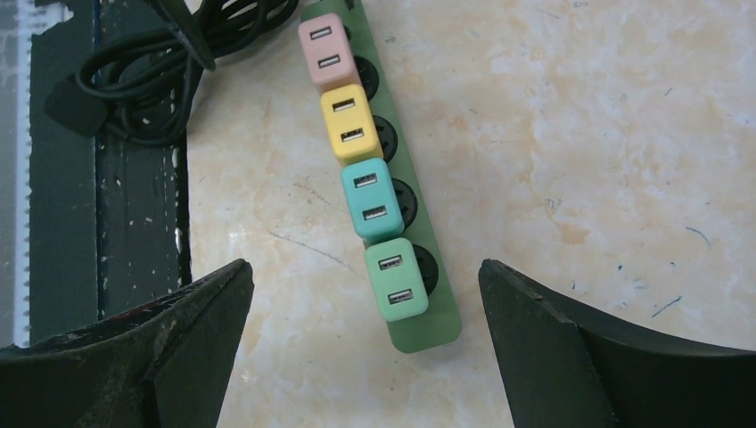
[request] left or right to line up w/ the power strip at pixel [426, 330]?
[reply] right
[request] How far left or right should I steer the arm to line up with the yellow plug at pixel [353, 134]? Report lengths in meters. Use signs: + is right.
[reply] -0.009
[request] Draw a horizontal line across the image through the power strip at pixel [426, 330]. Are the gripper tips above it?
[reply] yes
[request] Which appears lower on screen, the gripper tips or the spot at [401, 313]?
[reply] the spot at [401, 313]
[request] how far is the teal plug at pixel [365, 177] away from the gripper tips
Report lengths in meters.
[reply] 0.071
